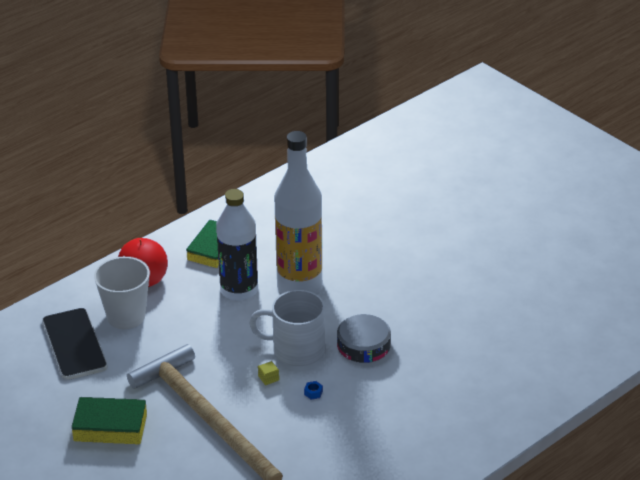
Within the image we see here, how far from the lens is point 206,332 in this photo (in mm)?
2731

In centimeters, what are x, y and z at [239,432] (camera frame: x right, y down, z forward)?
(-11.9, 28.5, 252.4)

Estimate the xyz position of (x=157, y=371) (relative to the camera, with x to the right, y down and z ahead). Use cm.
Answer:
(-25.1, 20.3, 263.3)

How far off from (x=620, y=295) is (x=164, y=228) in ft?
2.573

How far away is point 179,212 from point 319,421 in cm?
179.9

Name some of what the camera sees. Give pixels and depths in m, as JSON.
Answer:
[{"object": "cube", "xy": [268, 373], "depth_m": 2.620}, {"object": "can", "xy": [363, 338], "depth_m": 2.664}]

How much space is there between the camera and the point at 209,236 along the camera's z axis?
2884mm

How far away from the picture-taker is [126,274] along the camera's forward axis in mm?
2754

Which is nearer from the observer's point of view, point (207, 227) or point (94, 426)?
point (94, 426)

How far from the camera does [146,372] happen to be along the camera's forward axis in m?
2.624

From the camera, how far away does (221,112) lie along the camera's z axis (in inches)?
183.31

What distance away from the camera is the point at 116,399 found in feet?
8.424

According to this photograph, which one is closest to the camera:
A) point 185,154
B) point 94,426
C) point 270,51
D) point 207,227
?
point 94,426

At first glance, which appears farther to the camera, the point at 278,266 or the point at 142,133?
the point at 142,133

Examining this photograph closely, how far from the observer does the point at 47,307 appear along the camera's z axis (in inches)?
109.54

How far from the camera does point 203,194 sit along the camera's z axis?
14.327ft

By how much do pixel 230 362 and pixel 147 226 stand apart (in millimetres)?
1632

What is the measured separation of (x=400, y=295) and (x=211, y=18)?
1.554 m
